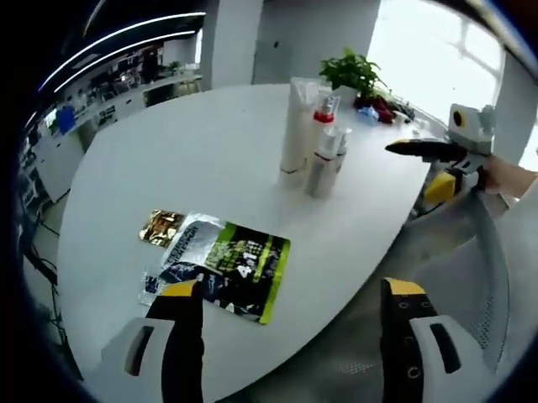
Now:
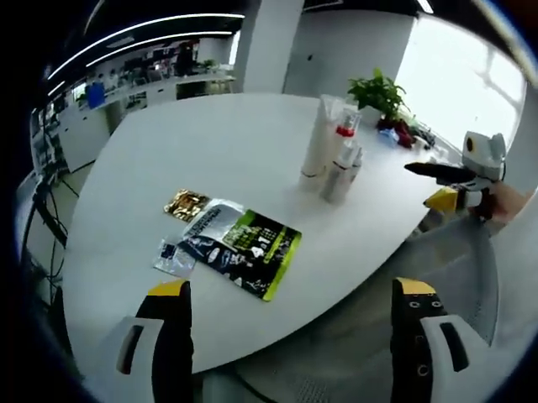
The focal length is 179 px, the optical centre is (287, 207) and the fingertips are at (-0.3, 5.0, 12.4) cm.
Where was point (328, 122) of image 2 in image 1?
[303, 109]
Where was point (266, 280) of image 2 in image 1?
[259, 302]
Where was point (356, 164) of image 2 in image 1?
[341, 152]
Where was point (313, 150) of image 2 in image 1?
[290, 142]
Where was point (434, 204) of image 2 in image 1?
[432, 195]
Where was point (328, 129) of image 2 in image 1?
[304, 116]
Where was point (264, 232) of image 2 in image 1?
[249, 247]
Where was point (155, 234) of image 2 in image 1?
[135, 266]
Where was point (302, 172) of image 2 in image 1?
[281, 169]
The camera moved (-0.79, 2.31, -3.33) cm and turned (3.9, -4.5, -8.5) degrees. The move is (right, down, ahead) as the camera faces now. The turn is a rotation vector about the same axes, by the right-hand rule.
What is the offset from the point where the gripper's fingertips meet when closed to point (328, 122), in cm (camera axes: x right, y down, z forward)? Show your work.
Same point in image 1: (303, 109)
Lens distortion: too large to triangulate
Estimated depth ≈ 26.1 cm
Right of the camera ≈ 6.7 cm
Down from the camera ≈ -13.6 cm
Offset = (right, down, depth) - fingertips = (6.7, -13.6, 26.1) - (-0.3, 5.0, 12.4) = (7.0, -18.6, 13.7) cm
Is that point where the fingertips would close? no
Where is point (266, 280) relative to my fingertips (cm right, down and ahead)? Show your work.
Same point in image 1: (259, 302)
Lens distortion: too large to triangulate
Estimated depth ≈ 21.0 cm
Right of the camera ≈ -2.6 cm
Down from the camera ≈ 9.3 cm
Offset = (right, down, depth) - fingertips = (-2.6, 9.3, 21.0) - (-0.3, 5.0, 12.4) = (-2.3, 4.3, 8.6) cm
Is that point where the fingertips would close? no
